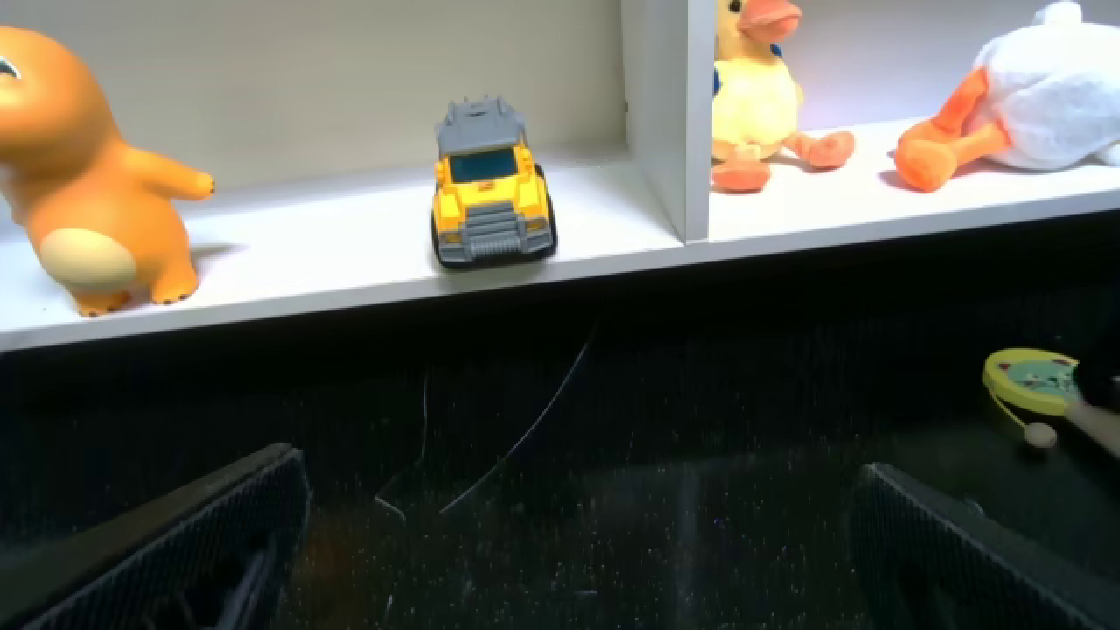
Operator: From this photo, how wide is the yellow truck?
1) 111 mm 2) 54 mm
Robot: 2)
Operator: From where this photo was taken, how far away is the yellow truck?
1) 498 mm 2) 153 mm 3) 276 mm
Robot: 3)
